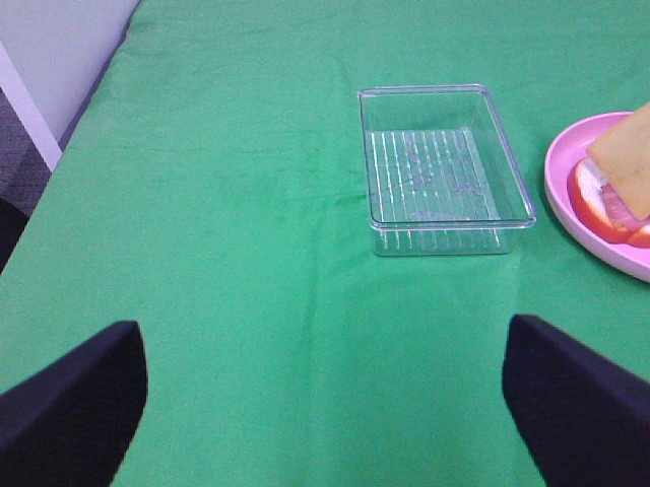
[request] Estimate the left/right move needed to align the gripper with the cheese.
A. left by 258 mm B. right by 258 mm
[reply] B
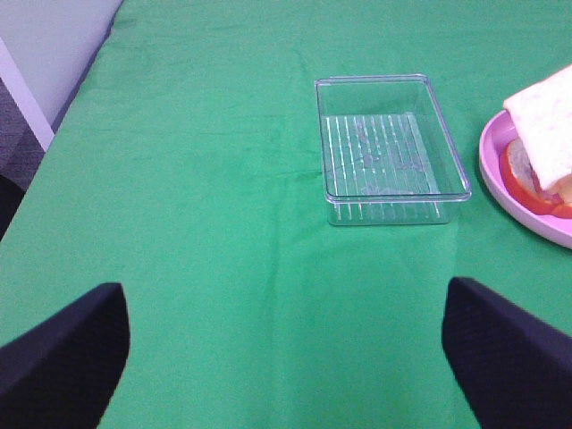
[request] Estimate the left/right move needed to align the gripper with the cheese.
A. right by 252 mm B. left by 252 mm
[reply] A
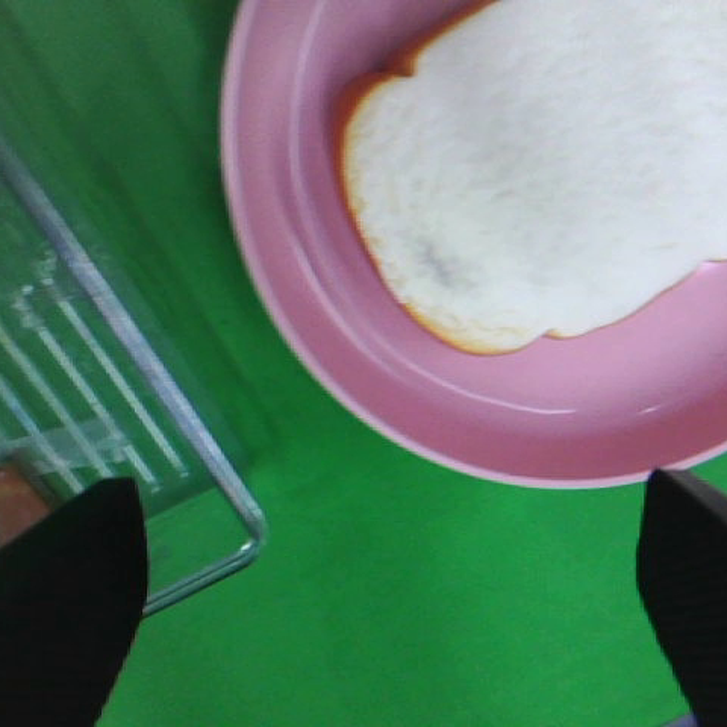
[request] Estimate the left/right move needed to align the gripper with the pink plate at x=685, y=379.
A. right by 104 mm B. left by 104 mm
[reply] A
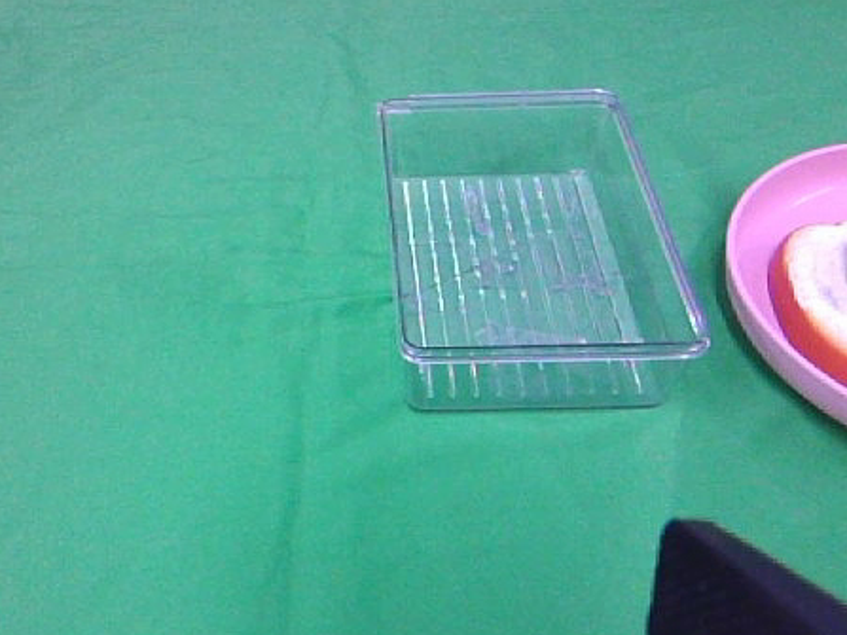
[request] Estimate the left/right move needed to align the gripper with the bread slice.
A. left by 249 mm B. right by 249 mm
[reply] B
